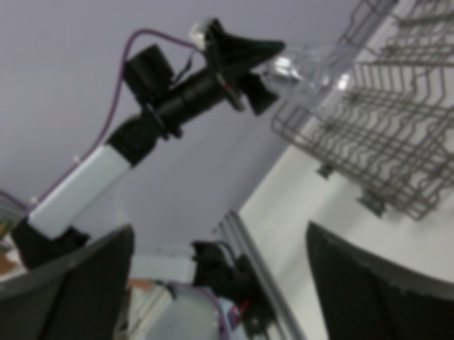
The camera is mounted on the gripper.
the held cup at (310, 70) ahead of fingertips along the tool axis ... 25.4 cm.
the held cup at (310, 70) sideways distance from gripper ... 10.6 cm right.
